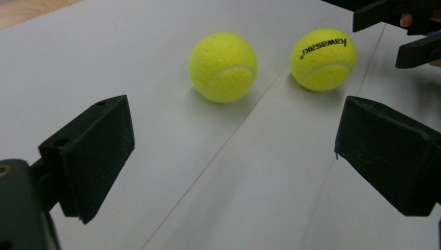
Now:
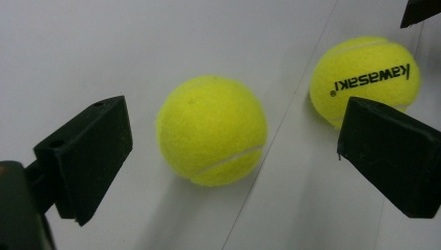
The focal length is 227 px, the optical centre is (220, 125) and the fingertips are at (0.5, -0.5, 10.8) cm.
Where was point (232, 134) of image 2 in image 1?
[236, 53]
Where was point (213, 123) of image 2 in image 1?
[225, 45]
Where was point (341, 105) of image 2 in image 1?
[307, 63]
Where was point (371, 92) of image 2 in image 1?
[323, 52]
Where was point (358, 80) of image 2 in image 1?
[315, 46]
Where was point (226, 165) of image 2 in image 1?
[230, 71]
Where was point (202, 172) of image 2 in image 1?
[216, 75]
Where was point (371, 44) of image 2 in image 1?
[324, 30]
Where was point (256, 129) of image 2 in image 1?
[249, 57]
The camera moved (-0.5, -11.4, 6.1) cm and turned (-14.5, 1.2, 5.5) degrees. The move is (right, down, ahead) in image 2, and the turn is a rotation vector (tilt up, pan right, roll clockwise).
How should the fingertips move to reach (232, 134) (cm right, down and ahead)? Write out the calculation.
In image 1: (236, 53)
Lens distortion: small
Corrected for the turn = (236, 53) rotated by (14.5, -1.2, -5.5) degrees = (222, -18)
Shift in y = -18 − 134 = -152 px
Pixels from centre = -18 − 125 = -143 px
Depth = (focal length × move down − pixels from centre × move ahead) / shift = (227 × (-11.4) − (-143) × 6.1) / (-152) = (-2587.8 − (-872.3)) / (-152) = -1715.5 / (-152) = 11.3 cm
Right of the camera = (x − centre x) × depth / focal length = (232 − 220) × 11.3 / 227 = 0.6 cm
Down from the camera = (y − centre y) × depth / focal length = (134 − 125) × 11.3 / 227 = 0.4 cm
Offset = (right, down, depth) − fingertips = (0.6, 0.4, 11.3) − (0.5, -0.5, 10.8) = (0.1, 0.9, 0.5) cm
Between the fingers? maybe
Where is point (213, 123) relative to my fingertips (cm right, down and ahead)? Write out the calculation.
In image 1: (225, 45)
Lens distortion: small
Corrected for the turn = (225, 45) rotated by (14.5, -1.2, -5.5) degrees = (209, -27)
Shift in y = -27 − 123 = -150 px
Pixels from centre = -27 − 125 = -152 px
Depth = (focal length × move down − pixels from centre × move ahead) / shift = (227 × (-11.4) − (-152) × 6.1) / (-150) = (-2587.8 − (-927.2)) / (-150) = -1660.6 / (-150) = 11.1 cm
Right of the camera = (x − centre x) × depth / focal length = (213 − 220) × 11.1 / 227 = -0.3 cm
Down from the camera = (y − centre y) × depth / focal length = (123 − 125) × 11.1 / 227 = -0.1 cm
Offset = (right, down, depth) − fingertips = (-0.3, -0.1, 11.1) − (0.5, -0.5, 10.8) = (-0.8, 0.4, 0.3) cm
Between the fingers? yes
